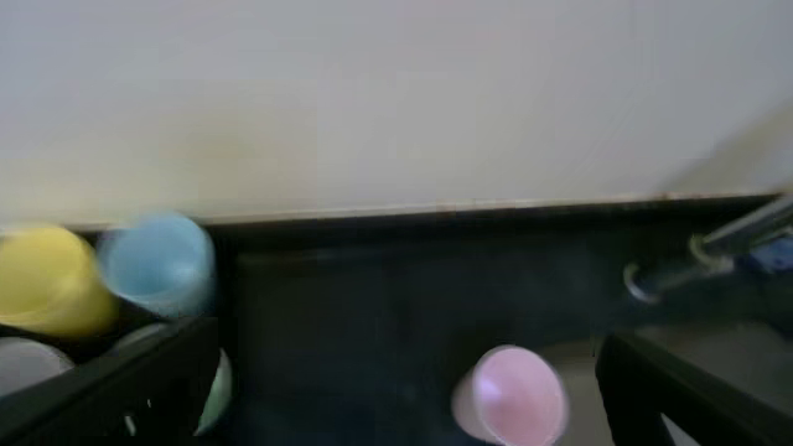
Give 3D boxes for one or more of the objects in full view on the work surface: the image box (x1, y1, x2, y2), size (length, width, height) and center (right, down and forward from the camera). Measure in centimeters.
- blue cup: [97, 213, 214, 318]; [8.3, 7.7, 8.4]; [-19.5, 5.1, 34.2] cm

